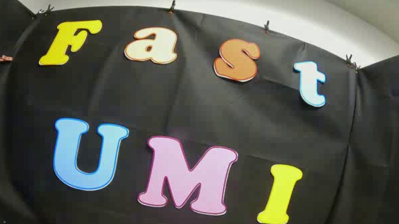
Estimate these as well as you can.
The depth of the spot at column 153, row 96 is 88.4 cm.
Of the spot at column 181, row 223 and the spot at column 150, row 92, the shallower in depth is the spot at column 181, row 223.
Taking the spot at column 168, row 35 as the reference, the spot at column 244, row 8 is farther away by 16.8 cm.
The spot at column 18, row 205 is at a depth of 70.6 cm.
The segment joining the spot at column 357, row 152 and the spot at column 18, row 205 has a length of 175.1 cm.
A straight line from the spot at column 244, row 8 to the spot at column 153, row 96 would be 82.1 cm long.
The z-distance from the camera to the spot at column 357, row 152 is 91.2 cm.
